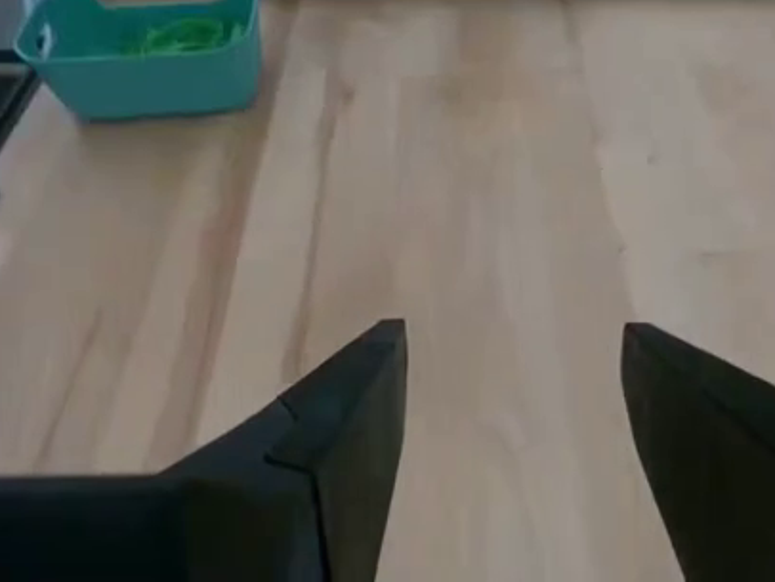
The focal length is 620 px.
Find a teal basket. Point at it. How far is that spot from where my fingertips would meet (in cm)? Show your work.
Where the fingertips would meet: pixel (517, 346), depth ~ 10.9 cm
Teal basket: pixel (119, 77), depth ~ 40.7 cm
Forward = object depth - fingertip depth = 40.7 - 10.9 = 29.8 cm
Right of the fingertips ~ -23.6 cm
Down from the fingertips ~ -12.8 cm
Distance = sqrt(forward**2 + right**2 + down**2) = sqrt(29.8**2 + (-23.6)**2 + (-12.8)**2) = 40.1 cm
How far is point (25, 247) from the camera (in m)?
0.374
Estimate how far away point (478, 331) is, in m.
0.347
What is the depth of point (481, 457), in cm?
30.2
